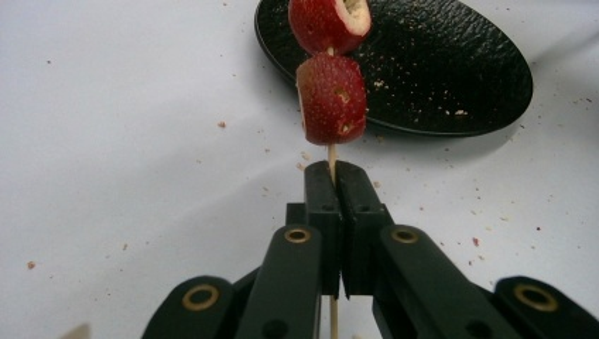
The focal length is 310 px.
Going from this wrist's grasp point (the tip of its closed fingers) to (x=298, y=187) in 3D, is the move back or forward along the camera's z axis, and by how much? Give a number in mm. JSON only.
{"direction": "forward", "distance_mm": 51}

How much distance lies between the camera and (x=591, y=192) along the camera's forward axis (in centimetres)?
19.0

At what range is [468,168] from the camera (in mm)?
188

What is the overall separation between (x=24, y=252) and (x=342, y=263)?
13.2 cm

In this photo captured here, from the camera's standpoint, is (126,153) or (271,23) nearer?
(126,153)

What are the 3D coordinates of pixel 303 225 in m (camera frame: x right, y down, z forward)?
(0.001, 0.014, 0.076)

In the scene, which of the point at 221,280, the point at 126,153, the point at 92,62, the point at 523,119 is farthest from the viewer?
the point at 523,119

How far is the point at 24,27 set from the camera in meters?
0.208

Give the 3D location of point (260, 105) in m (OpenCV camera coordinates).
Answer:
(-0.024, -0.041, 0.196)

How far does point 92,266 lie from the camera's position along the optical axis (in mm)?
125

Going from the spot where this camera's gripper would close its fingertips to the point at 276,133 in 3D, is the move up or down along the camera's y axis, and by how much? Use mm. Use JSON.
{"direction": "up", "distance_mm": 28}

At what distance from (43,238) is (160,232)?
47 mm

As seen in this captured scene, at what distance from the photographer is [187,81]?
0.655ft

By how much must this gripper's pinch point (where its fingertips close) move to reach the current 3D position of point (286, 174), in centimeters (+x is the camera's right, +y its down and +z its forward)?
(-1.7, -0.4, 5.4)

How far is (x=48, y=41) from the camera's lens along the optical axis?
0.204m

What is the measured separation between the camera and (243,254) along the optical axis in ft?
0.450

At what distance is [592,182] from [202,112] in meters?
0.252

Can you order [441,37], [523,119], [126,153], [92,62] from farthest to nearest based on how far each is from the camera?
1. [441,37]
2. [523,119]
3. [92,62]
4. [126,153]

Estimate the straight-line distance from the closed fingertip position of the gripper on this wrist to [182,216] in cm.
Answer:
7.4

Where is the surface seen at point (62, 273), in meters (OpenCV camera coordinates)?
(-0.095, 0.042, 0.122)

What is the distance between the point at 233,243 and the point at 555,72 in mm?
319

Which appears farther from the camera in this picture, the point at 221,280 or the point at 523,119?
the point at 523,119

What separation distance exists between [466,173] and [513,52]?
0.418 feet

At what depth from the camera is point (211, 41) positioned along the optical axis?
22.9 cm

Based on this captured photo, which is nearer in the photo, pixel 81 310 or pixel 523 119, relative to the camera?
pixel 81 310

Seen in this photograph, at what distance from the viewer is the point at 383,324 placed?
72 millimetres

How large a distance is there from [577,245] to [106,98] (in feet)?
0.916
